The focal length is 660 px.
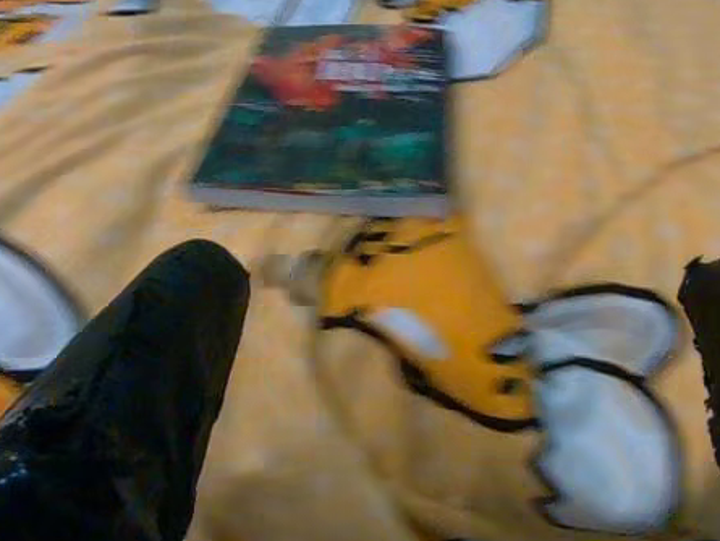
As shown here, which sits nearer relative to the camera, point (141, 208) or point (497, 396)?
point (497, 396)

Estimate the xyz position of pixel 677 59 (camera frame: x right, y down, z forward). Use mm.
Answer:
(207, -138, 408)

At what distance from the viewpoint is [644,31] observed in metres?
0.436

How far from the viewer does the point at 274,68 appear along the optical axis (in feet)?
1.436

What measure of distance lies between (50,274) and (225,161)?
0.102m

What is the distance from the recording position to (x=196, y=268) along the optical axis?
93 millimetres

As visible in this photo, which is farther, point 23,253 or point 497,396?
point 23,253

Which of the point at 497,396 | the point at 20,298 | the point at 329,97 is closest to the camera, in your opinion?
the point at 497,396

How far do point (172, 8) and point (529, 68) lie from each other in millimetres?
251

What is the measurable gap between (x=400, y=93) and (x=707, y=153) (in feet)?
0.604

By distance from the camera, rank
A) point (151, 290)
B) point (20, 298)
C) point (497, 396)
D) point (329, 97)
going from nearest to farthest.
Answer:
point (151, 290)
point (497, 396)
point (20, 298)
point (329, 97)

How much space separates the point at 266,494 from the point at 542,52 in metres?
0.326

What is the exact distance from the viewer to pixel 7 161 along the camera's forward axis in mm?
386

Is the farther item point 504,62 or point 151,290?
point 504,62

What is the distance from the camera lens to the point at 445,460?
0.288 meters

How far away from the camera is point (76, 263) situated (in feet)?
1.109

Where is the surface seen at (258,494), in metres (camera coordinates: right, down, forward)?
(-0.043, 0.096, 0.298)

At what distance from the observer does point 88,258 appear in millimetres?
340

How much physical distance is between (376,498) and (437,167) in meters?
0.166

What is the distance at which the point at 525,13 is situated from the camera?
47.5 cm

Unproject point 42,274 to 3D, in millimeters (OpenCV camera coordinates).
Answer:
(-153, 1, 335)

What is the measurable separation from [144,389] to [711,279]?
0.077 metres

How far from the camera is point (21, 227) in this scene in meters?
0.352
